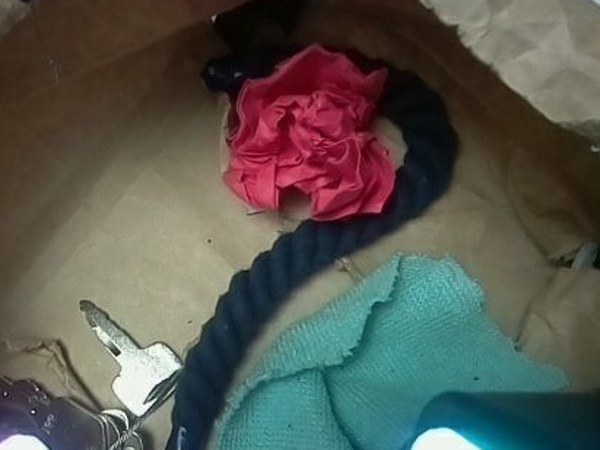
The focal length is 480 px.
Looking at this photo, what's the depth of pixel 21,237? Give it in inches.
about 6.8 in
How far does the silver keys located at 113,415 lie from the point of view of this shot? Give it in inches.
about 6.4 in
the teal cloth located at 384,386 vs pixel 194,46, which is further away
pixel 194,46
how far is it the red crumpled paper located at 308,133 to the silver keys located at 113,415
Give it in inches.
about 4.8 in
